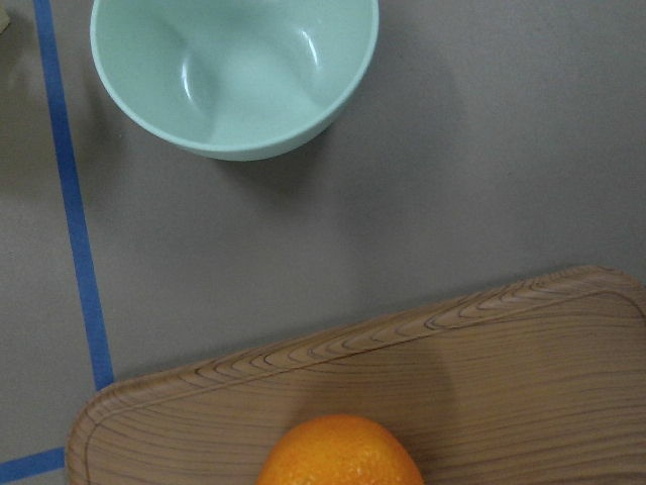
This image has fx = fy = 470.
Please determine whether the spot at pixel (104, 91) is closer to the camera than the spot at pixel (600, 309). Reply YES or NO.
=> NO
